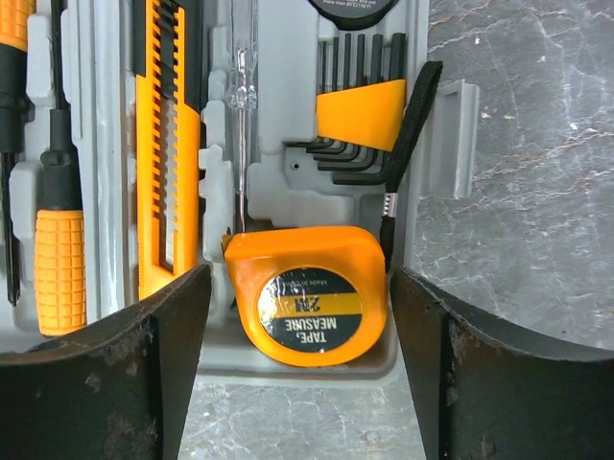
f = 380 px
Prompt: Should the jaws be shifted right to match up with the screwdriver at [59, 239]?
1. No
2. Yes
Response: 1

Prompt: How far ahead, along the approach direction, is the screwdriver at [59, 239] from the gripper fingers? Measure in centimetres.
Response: 1.3 cm.

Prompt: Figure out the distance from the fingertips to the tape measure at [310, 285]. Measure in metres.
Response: 0.011 m.

